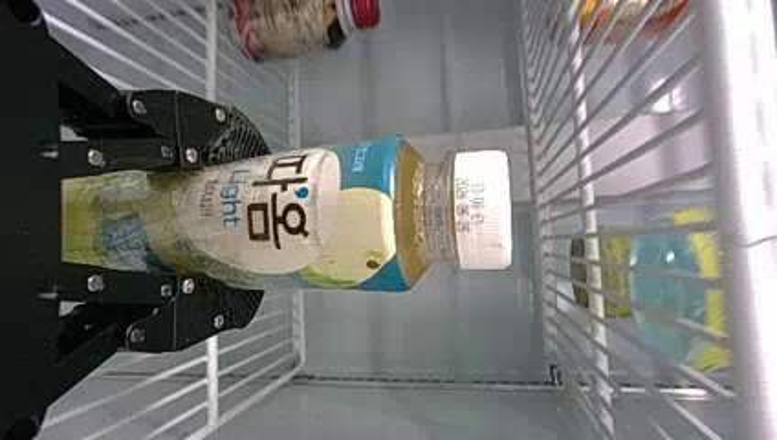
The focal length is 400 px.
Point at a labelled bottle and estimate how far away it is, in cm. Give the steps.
Pixel: (281, 28)
Edges: (231, 31), (360, 31)
Size in pixels = 360 - 231 = 129 px
Real size: about 11.3 cm
Distance = focal length * real size / size in pixels = 400 * 11.3 / 129 = 35.0 cm
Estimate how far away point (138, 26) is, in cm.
53.9
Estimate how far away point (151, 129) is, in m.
0.121
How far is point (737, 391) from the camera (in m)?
0.103
